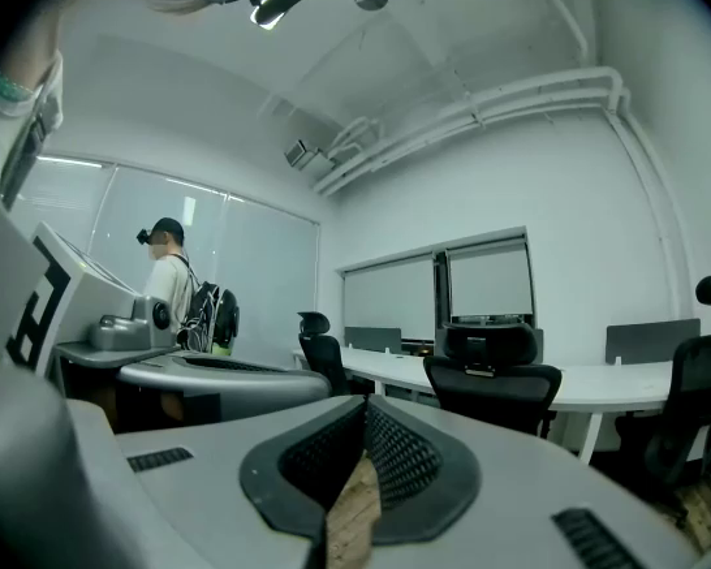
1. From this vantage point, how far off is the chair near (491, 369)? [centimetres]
50 cm.
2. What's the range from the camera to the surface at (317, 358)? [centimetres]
142 cm.
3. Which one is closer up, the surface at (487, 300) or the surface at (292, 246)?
The surface at (487, 300).
